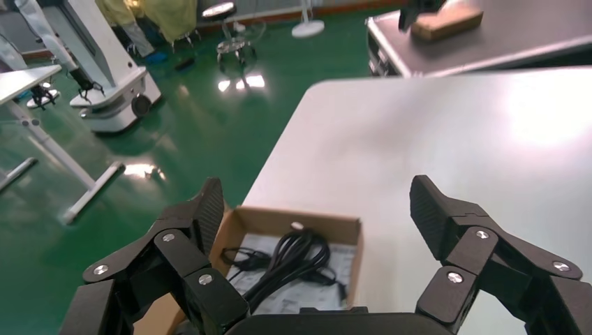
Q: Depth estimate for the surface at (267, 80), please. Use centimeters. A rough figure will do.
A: 251 cm.
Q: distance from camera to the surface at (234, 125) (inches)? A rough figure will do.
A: Looks like 83 in.
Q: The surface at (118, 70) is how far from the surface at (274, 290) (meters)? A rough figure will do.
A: About 2.46 m, straight-line.
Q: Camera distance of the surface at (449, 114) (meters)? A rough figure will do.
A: Roughly 0.56 m from the viewpoint.
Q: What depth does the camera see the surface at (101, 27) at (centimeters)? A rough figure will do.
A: The camera is 210 cm from the surface at (101, 27).
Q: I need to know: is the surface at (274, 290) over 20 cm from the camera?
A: Yep
